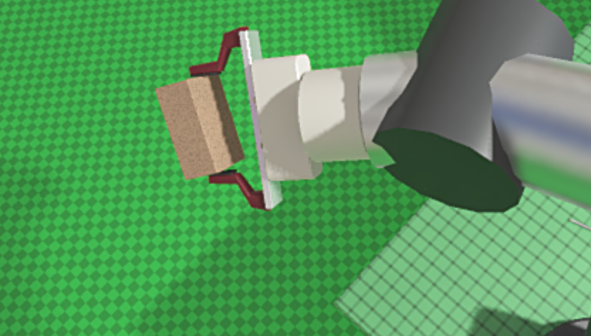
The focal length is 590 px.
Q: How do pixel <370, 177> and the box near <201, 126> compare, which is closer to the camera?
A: The box near <201, 126>.
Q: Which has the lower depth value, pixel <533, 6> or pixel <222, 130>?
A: Pixel <533, 6>.
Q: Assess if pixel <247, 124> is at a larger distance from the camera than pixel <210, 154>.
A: Yes.
